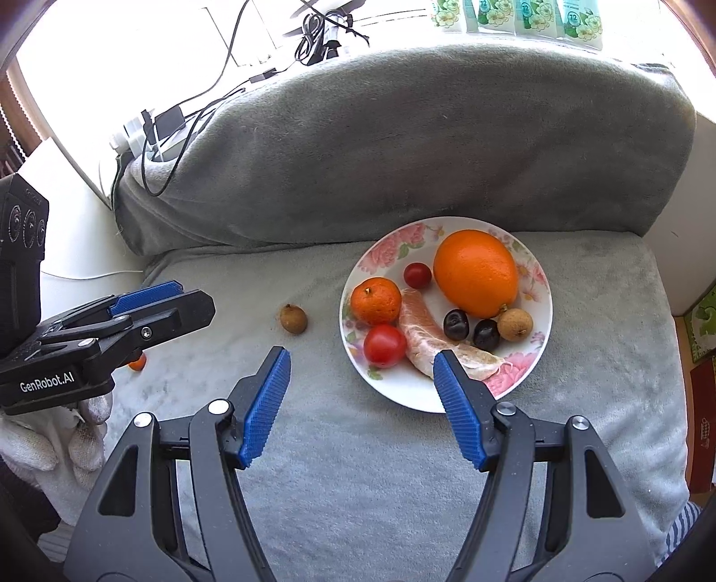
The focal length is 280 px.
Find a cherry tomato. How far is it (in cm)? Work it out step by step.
Pixel: (384, 344)
Opposite edges: (366, 335), (402, 357)
Apparent span = sqrt((402 - 366)^2 + (357 - 335)^2) = 42 px
Actual span ≈ 3.1 cm
Depth = focal length * actual span / apparent span = 280 * 3.1 / 42 = 20.7 cm
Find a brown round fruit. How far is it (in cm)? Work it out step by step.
Pixel: (291, 318)
Opposite edges: (282, 308), (304, 330)
Apparent span = sqrt((304 - 282)^2 + (330 - 308)^2) = 31 px
Actual span ≈ 3.1 cm
Depth = focal length * actual span / apparent span = 280 * 3.1 / 31 = 28.0 cm
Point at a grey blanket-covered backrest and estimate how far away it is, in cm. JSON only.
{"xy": [515, 136], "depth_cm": 17.0}
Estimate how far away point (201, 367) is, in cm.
28.9
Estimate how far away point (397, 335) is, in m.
0.197
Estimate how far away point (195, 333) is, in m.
0.323
